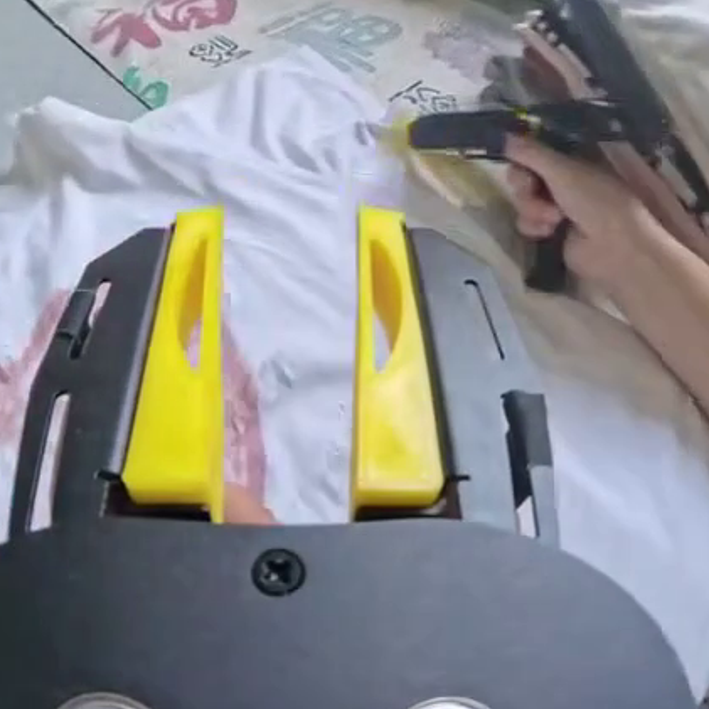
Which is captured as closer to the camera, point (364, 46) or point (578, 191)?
point (578, 191)

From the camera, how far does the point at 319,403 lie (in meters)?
0.31

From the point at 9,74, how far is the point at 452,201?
0.59m

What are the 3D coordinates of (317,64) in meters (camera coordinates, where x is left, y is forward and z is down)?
(0.037, 0.476, -0.331)

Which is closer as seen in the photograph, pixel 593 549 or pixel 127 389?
pixel 127 389

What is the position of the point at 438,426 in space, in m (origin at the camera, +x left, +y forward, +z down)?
(-0.014, 0.078, 0.012)

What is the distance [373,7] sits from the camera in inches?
21.75

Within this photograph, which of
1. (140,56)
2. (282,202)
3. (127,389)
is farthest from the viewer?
(140,56)

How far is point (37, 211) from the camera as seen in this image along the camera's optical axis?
34.8 cm

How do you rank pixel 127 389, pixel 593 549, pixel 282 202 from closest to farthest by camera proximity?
pixel 127 389
pixel 593 549
pixel 282 202

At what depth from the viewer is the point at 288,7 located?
0.54 meters

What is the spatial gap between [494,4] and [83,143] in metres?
0.64

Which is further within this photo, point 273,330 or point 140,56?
point 140,56

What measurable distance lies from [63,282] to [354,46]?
0.44 meters

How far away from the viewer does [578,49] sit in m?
0.37

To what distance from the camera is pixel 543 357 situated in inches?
13.30

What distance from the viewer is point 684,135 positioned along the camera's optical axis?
294 millimetres

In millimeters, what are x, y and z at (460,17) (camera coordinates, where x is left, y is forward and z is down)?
(-170, 554, -465)

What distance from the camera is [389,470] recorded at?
73 millimetres

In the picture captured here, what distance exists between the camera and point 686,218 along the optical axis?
0.33 meters

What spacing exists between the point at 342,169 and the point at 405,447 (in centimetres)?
37.6

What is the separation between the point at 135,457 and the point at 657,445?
1.169ft

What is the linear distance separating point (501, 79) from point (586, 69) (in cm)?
10.0
